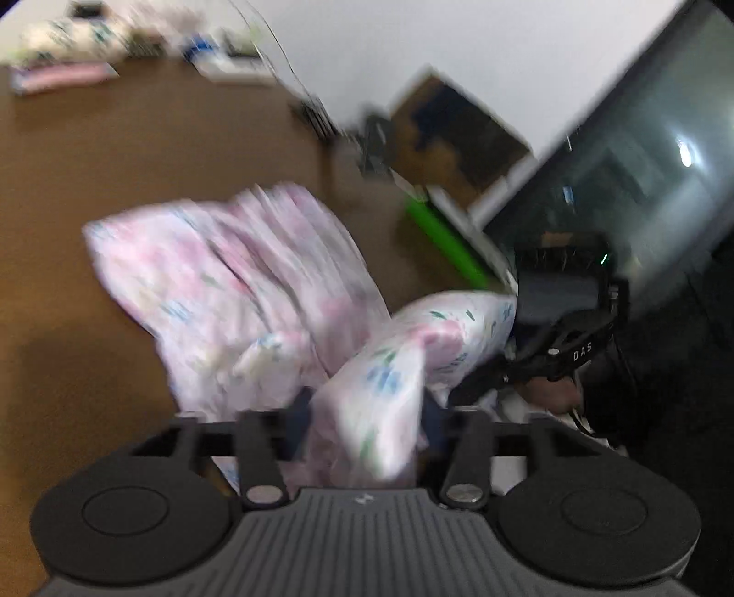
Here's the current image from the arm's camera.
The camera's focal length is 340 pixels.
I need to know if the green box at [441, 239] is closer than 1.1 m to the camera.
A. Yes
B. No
A

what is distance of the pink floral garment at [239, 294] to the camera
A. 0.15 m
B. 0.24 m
B

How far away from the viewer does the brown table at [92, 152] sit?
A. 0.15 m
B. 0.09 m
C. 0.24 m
C

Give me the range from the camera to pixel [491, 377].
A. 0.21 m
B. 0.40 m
A

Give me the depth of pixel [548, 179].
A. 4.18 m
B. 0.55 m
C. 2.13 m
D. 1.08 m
D

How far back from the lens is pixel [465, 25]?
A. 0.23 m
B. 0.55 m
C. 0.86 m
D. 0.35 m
C

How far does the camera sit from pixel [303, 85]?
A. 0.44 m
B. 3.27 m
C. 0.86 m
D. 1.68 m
C

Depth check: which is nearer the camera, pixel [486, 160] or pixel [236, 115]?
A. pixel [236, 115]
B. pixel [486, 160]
A

